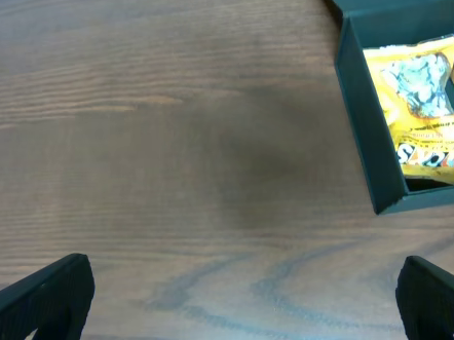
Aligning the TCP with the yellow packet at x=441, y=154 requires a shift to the right.
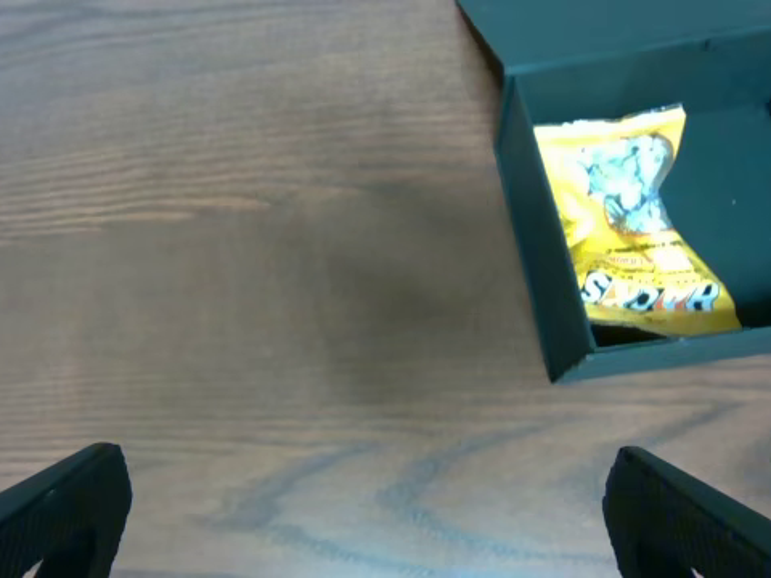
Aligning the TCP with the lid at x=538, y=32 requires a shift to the right.
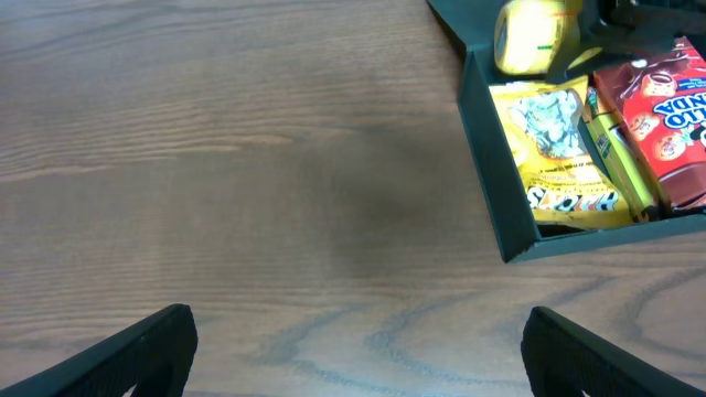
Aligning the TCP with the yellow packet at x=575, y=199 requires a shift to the right.
